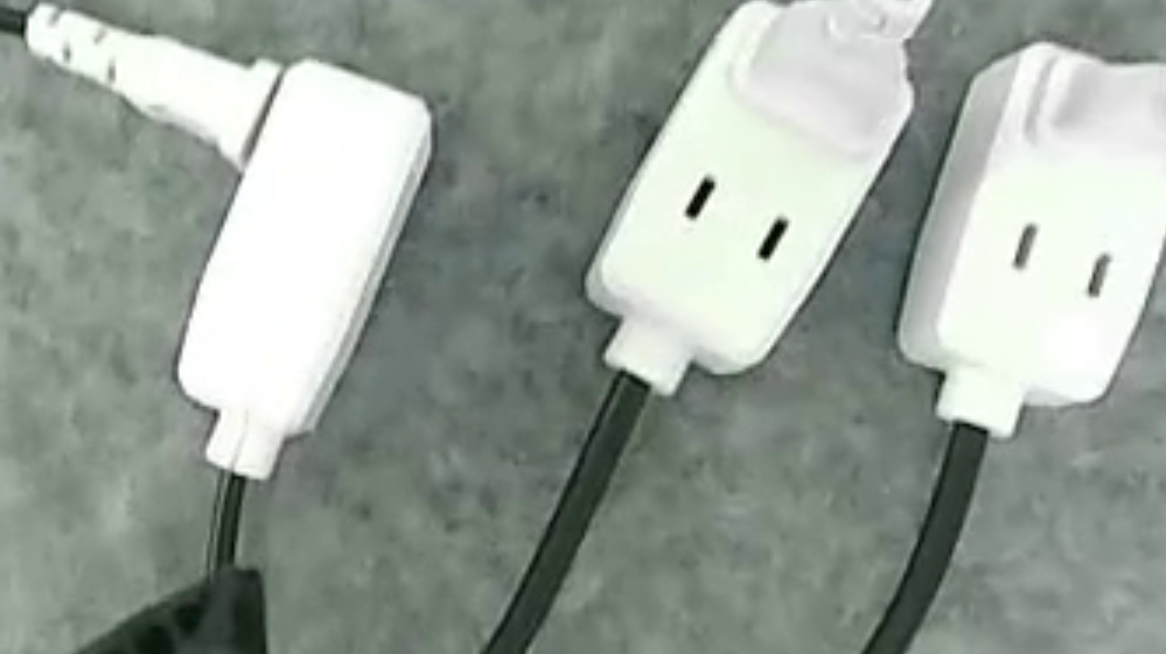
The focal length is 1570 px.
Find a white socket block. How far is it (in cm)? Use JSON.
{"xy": [341, 155], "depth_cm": 20.7}
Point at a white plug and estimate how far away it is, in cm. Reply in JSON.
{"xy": [1069, 162], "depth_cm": 23.3}
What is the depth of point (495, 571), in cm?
24.1
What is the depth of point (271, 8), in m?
0.244
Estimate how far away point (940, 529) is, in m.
0.240
